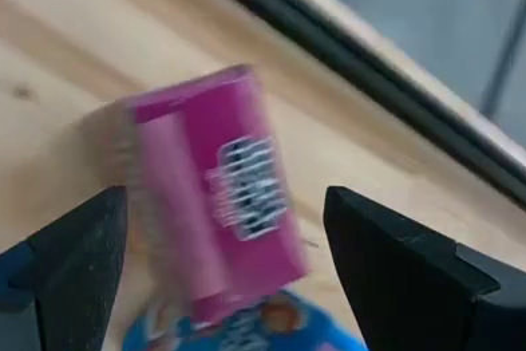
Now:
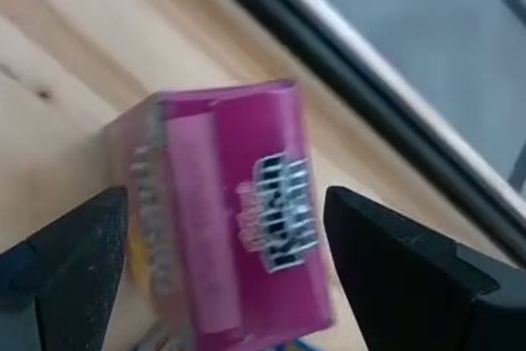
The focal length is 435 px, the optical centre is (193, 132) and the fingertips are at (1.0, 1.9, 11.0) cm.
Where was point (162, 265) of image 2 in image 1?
[154, 243]
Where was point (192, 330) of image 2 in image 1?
[184, 298]
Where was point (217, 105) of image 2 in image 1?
[182, 103]
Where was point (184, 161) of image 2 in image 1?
[158, 158]
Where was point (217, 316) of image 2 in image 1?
[205, 284]
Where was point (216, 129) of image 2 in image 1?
[183, 125]
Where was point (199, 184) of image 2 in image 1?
[174, 176]
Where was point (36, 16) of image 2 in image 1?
[2, 18]
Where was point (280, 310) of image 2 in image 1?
[259, 269]
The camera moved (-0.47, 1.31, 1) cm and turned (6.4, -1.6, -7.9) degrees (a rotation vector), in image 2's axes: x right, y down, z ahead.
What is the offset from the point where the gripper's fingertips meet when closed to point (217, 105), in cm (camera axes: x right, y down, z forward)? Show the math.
In image 1: (182, 103)
Lens distortion: small
With the camera's turn undone = (182, 103) rotated by (-6.4, 1.6, 7.9) degrees = (195, 151)
Shift in y = 151 − 105 = 46 px
Pixels from centre = 151 − 132 = 19 px
Depth = (focal length × move down − pixels from centre × move ahead) ÷ shift = (435 × 1.31 − 19 × 1) ÷ 46 = (569.85 − 19) ÷ 46 = 550.85 ÷ 46 = 12.0 cm
Right of the camera = (x − centre x) × depth ÷ focal length = (217 − 193) × 12.0 ÷ 435 = 0.7 cm
Down from the camera = (y − centre y) × depth ÷ focal length = (105 − 132) × 12.0 ÷ 435 = -0.7 cm
From the fingertips = (right, down, depth) − fingertips = (0.7, -0.7, 12.0) − (1.0, 1.9, 11.0) = (-0.3, -2.6, 1.0) cm
Between the fingers? no
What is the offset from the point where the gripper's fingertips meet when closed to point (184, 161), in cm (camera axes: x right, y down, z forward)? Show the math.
In image 1: (158, 158)
Lens distortion: small
With the camera's turn undone = (158, 158) rotated by (-6.4, 1.6, 7.9) degrees = (163, 203)
Shift in y = 203 − 161 = 42 px
Pixels from centre = 203 − 132 = 71 px
Depth = (focal length × move down − pixels from centre × move ahead) ÷ shift = (435 × 1.31 − 71 × 1) ÷ 42 = (569.85 − 71) ÷ 42 = 498.85 ÷ 42 = 11.9 cm
Right of the camera = (x − centre x) × depth ÷ focal length = (184 − 193) × 11.9 ÷ 435 = -0.2 cm
Down from the camera = (y − centre y) × depth ÷ focal length = (161 − 132) × 11.9 ÷ 435 = 0.8 cm
From the fingertips = (right, down, depth) − fingertips = (-0.2, 0.8, 11.9) − (1.0, 1.9, 11.0) = (-1.2, -1.1, 0.9) cm
Between the fingers? maybe
